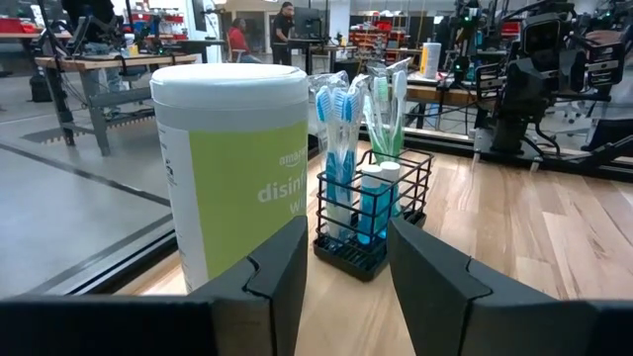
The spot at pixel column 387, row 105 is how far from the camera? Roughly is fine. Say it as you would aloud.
fifteen inches
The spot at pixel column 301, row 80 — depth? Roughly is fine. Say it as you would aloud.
eight inches
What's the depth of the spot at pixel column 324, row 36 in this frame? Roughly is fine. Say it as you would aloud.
one hundred fifty-nine inches
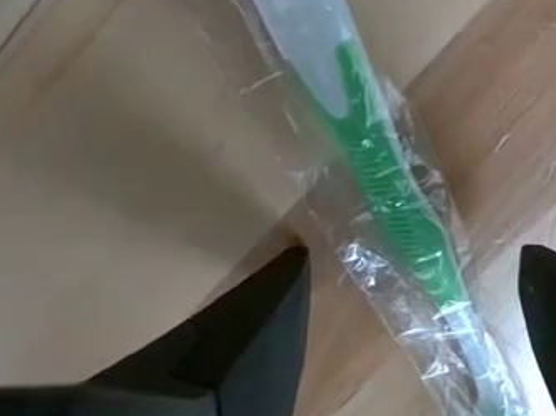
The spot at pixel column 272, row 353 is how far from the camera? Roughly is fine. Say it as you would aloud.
three inches
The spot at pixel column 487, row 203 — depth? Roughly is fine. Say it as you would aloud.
four inches
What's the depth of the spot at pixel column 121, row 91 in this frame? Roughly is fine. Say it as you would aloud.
three inches
